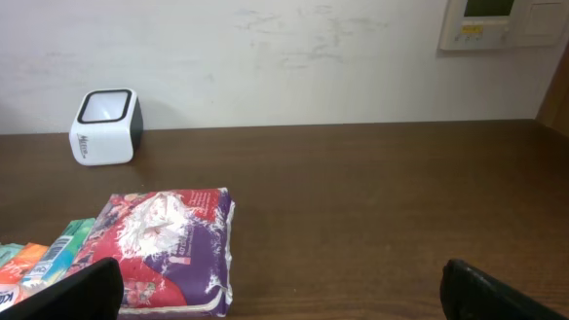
**Taking 40 cm as the threshold, is the spot at pixel x=287, y=75 beyond it from the camera? Write 1 for yes and 0 for no.**
1

**Taking 35 cm as the threshold, is the spot at pixel x=471, y=154 beyond it from the camera? Write 1 for yes and 0 for no.**
1

**Taking 140 cm as the threshold, is the spot at pixel x=212, y=44 beyond it from the camera? Write 1 for yes and 0 for no.**
0

**Taking 100 cm as the threshold, is the spot at pixel x=537, y=163 beyond it from the camera? Write 1 for yes and 0 for no.**
0

**Taking 60 cm as the threshold, is the spot at pixel x=58, y=221 beyond it from the camera? Write 1 for yes and 0 for no.**
0

**Taking 110 cm as the threshold, is the spot at pixel x=138, y=53 beyond it from the camera? Write 1 for yes and 0 for no.**
0

**For this image, is the spot at pixel x=304, y=160 less than 65 cm away from the camera? Write 1 for yes and 0 for no.**
1

